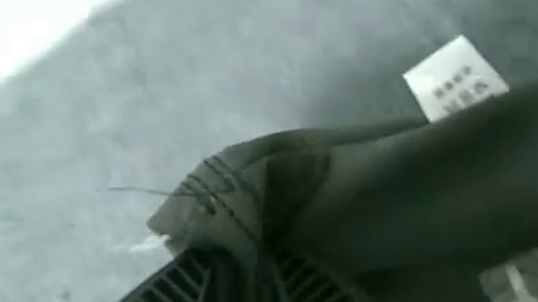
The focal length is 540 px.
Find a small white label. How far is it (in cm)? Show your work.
Position in the image: (453, 79)
Endpoints: (420, 104), (487, 61)
Span in the image = √((487 - 420)² + (104 - 61)²) = 80 px
Actual span ≈ 2.8 cm
Depth = focal length × actual span / span in the image = 540 × 2.8 / 80 = 18.9 cm
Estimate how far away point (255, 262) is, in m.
0.12
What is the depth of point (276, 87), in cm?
22.8
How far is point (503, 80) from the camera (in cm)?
19.4
